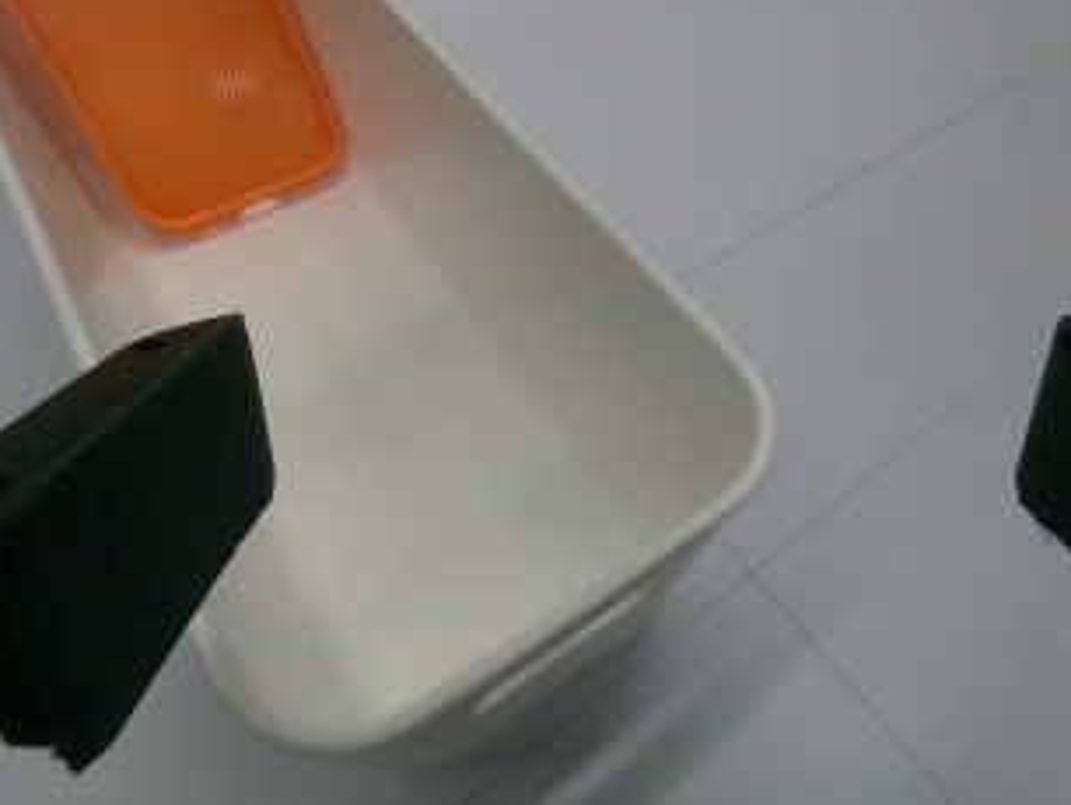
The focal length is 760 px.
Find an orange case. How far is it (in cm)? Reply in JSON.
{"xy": [180, 64], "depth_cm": 24.4}
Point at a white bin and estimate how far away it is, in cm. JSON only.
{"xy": [519, 411], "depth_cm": 23.4}
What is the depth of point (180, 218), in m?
0.258
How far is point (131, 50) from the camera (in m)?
0.237
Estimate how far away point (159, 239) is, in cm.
25.7
